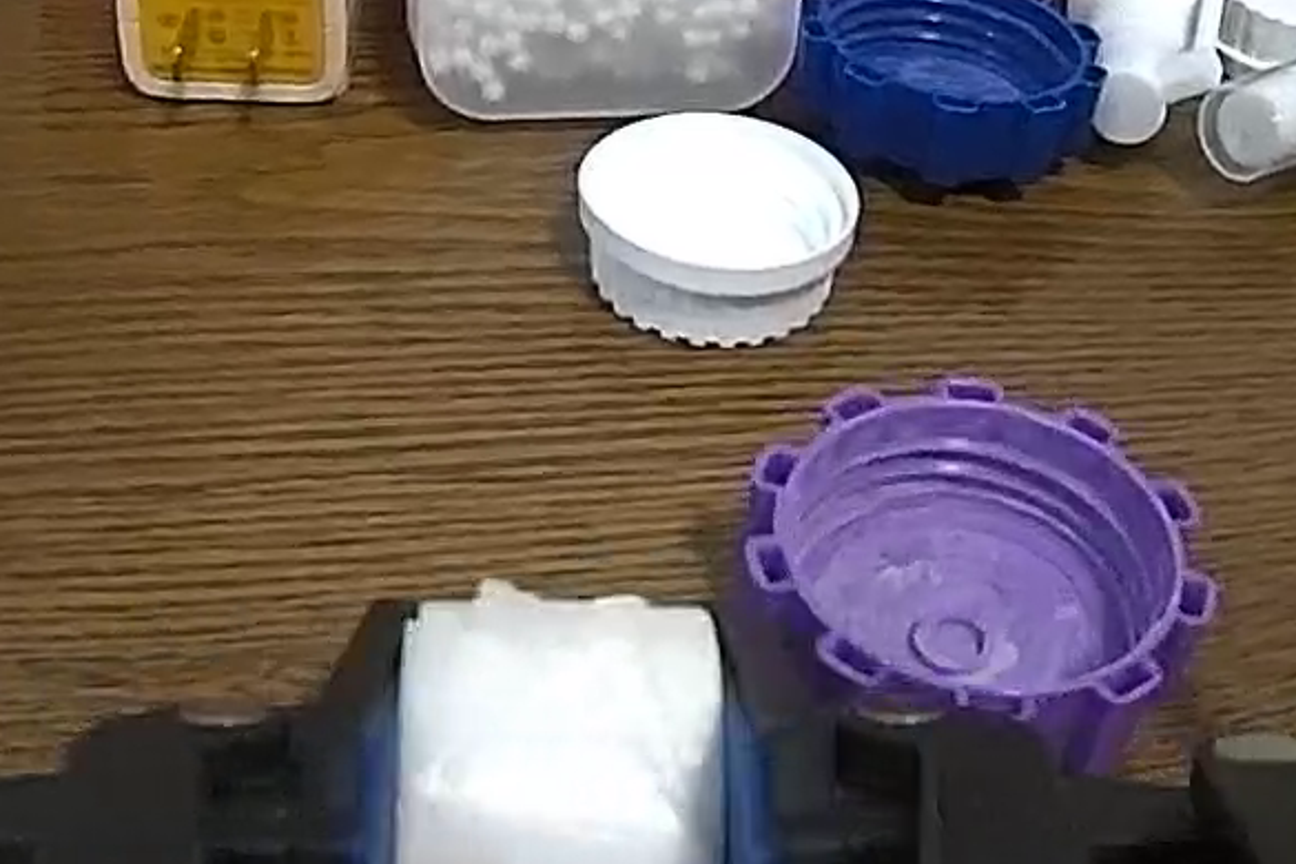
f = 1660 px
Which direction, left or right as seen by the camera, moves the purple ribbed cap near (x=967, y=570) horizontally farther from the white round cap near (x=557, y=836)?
right
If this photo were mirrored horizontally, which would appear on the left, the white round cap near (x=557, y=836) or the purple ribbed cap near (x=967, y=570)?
the purple ribbed cap
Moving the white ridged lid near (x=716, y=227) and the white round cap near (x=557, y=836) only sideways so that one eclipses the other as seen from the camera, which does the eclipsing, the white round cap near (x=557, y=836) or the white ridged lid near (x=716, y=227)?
the white round cap
